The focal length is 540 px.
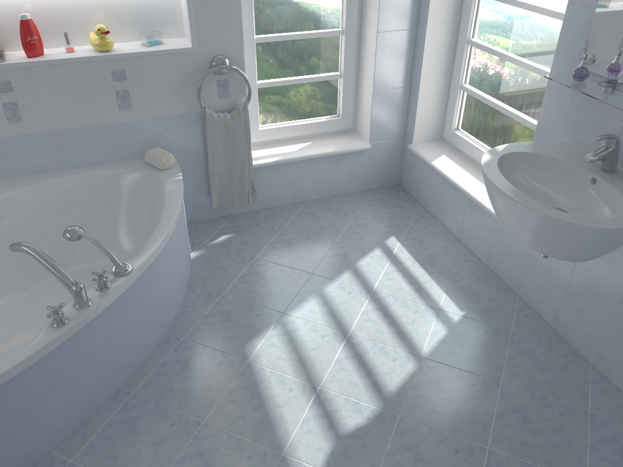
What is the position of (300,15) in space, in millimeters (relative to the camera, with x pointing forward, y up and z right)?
(2996, 1211, -59)

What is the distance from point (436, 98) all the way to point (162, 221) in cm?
182

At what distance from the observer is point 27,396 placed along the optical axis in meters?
1.77

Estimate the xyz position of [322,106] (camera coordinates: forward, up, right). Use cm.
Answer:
(334, 79, 7)

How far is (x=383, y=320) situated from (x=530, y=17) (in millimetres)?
1577

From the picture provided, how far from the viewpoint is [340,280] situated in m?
2.76

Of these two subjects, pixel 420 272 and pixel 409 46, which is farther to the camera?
pixel 409 46

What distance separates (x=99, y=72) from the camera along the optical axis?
2.59 meters

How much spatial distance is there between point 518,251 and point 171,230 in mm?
1633

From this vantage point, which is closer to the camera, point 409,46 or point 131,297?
point 131,297

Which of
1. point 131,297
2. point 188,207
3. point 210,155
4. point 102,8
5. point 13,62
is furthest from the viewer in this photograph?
point 188,207

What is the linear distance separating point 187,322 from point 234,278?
37cm

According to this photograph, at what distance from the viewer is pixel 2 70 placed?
244 cm

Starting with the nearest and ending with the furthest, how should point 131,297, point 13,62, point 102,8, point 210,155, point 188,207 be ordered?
point 131,297, point 13,62, point 102,8, point 210,155, point 188,207

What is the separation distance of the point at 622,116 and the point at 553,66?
383 millimetres

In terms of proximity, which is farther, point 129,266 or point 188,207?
point 188,207

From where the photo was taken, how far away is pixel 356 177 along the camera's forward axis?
11.4ft

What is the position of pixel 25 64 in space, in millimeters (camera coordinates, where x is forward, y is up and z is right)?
(2457, 769, -1301)

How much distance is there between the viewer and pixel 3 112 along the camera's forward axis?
8.31 feet

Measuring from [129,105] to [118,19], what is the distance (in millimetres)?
419

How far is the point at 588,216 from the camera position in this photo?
192cm

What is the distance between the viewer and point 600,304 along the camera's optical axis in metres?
2.19

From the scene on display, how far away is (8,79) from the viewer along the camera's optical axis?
8.10ft
